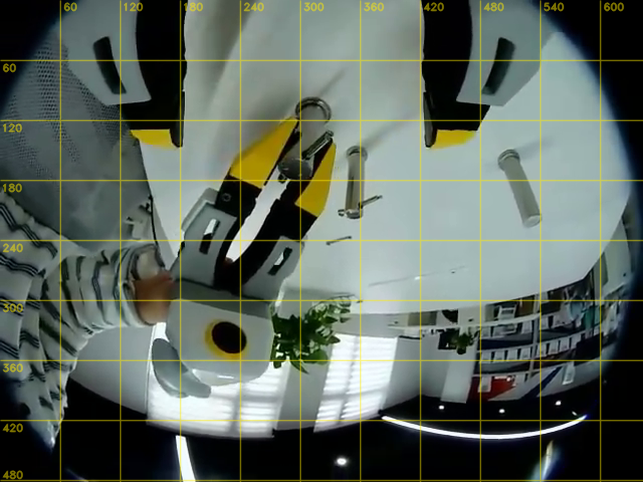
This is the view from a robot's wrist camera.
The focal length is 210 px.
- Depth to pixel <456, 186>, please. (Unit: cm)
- approximately 17 centimetres
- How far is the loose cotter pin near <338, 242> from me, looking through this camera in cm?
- approximately 35 centimetres
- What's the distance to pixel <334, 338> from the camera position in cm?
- approximately 83 centimetres
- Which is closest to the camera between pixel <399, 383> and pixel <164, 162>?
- pixel <164, 162>
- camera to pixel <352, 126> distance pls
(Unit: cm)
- approximately 15 centimetres
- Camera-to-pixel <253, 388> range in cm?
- approximately 211 centimetres
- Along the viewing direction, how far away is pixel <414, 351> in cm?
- approximately 385 centimetres
